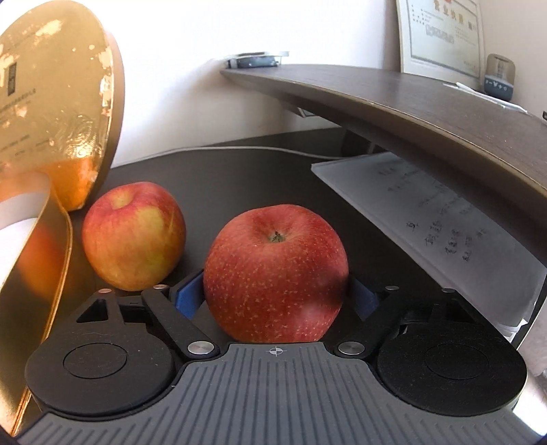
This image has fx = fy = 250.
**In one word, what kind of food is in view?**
Fruit

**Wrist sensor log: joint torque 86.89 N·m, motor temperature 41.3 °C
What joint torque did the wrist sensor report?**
The wrist sensor reported a joint torque of 86.89 N·m.

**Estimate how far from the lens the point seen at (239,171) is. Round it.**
33 centimetres.

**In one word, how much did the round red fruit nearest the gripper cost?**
Unknown

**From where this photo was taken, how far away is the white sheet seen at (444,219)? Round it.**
23 centimetres.

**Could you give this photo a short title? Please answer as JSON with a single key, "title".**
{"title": "Red Fruit at the Gripper on a Dark Surface"}

